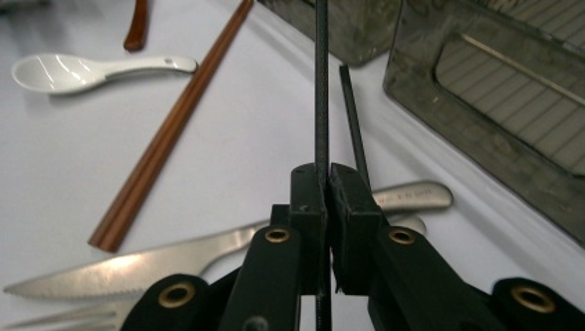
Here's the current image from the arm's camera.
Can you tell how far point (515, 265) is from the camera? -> approx. 0.138 metres
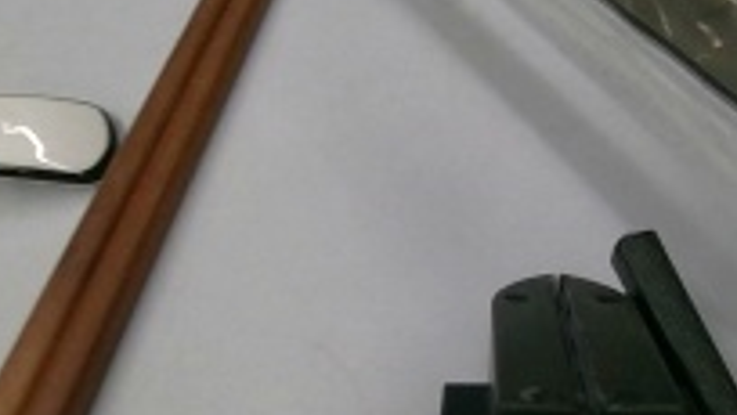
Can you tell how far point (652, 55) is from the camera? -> approx. 0.141 metres
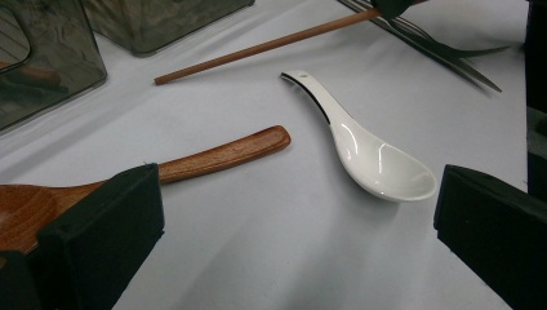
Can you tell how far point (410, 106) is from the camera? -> approx. 0.212 metres
